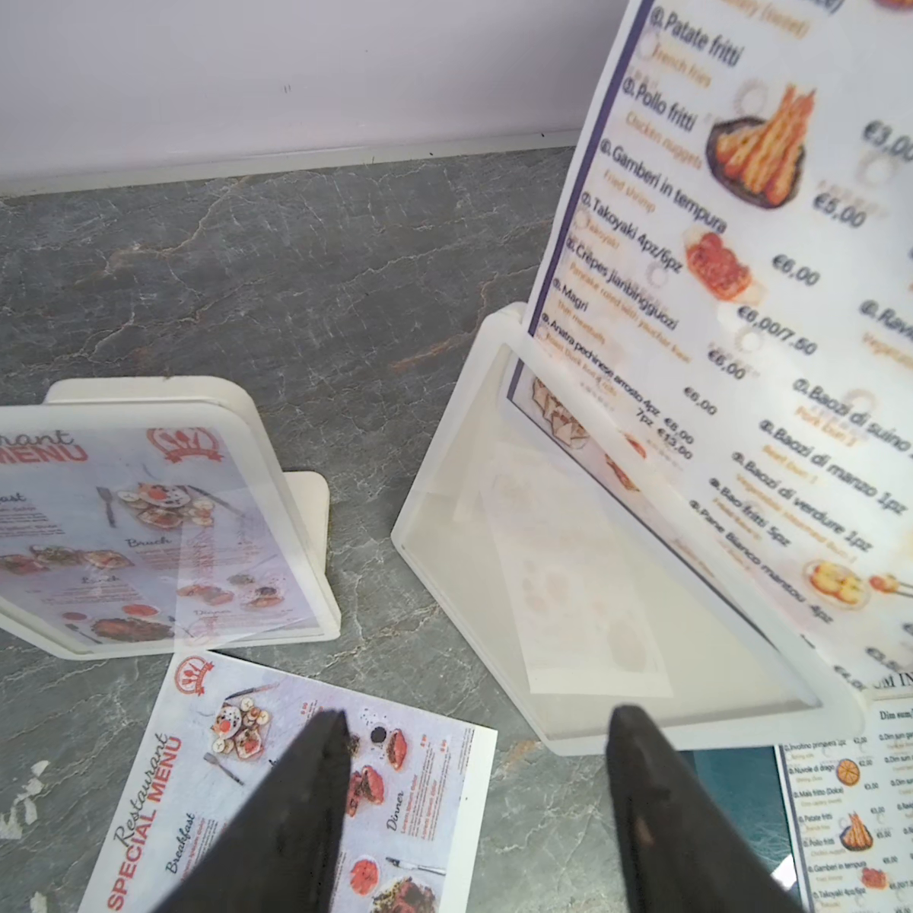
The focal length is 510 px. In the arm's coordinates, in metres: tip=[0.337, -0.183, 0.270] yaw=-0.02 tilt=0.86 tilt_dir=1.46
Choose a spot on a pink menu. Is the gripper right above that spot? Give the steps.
Pink menu: at (49, 523)
Spot straight below the gripper: (428, 692)
Gap right in the image ≈ -0.153 m
Gap up in the image ≈ 0.062 m
Image right, in the arm's axes = (cos(yaw), sin(yaw)) = (cos(-0.02), sin(-0.02)) = (1.000, -0.020)
Image up, in the arm's axes = (-sin(yaw), cos(yaw)) = (0.020, 1.000)
Move = gap right × image right + gap up × image up = -0.153 × (1.000, -0.020) + 0.062 × (0.020, 1.000) = (-0.152, 0.065) m
New position = tip + move = (0.337, -0.183) + (-0.152, 0.065) = (0.185, -0.118) m
Distance to move = √((-0.152)² + 0.065²) = 0.165 m
Lined up (within 0.02 m)? 0.165 ≥ 0.02, so no
